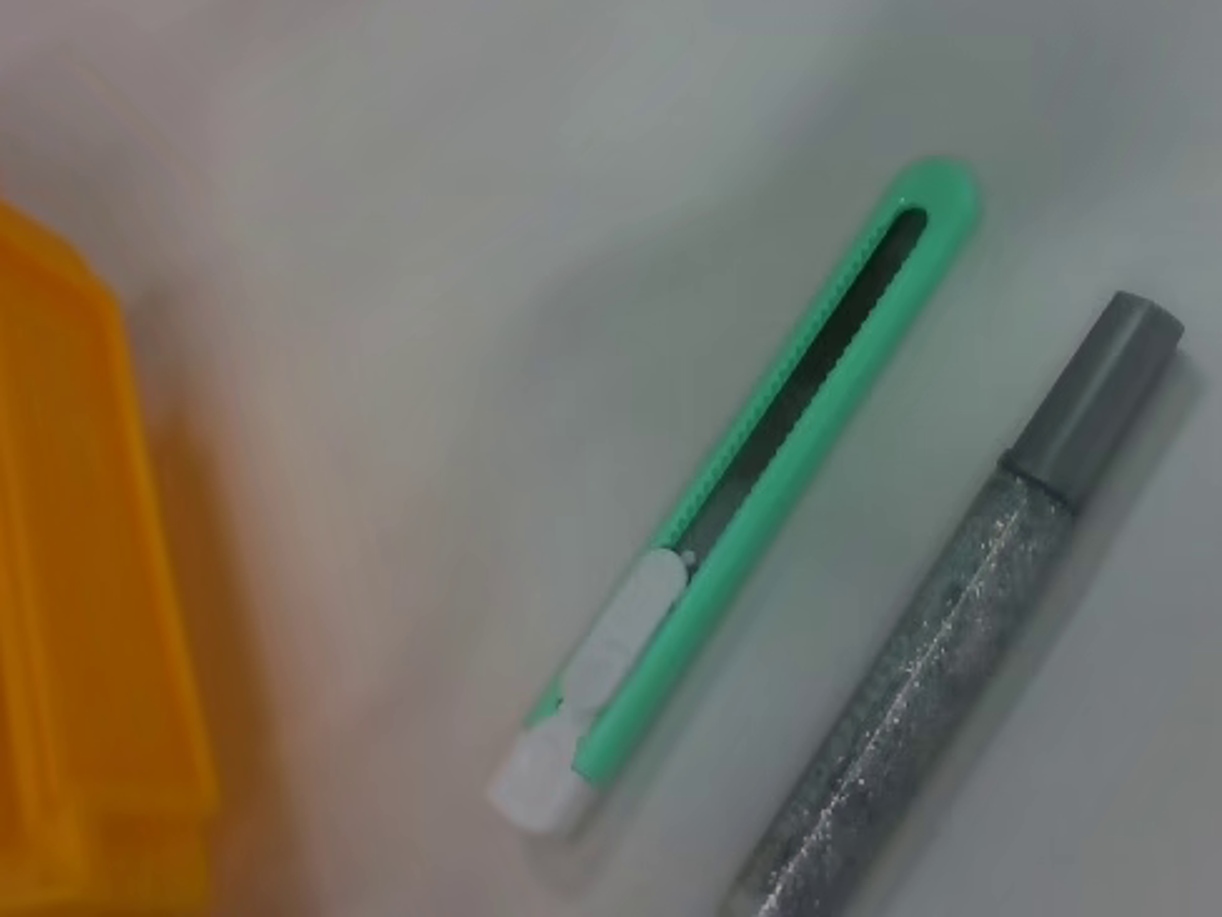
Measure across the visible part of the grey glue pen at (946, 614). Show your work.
Physical size ≈ 1.5 cm
Endpoints: (914, 594), (1003, 650)
Apparent size = √((1003 − 914)² + (650 − 594)²) = 105 px
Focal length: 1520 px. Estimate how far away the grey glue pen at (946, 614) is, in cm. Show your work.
Distance = focal length × physical size / apparent size = 1520 × 1.5 / 105 = 21.7 cm
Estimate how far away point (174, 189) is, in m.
0.348
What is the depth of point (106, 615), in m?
0.240
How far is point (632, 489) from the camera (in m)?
0.268
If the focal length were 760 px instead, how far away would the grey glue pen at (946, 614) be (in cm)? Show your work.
Distance = focal length × physical size / apparent size = 760 × 1.5 / 105 = 10.9 cm
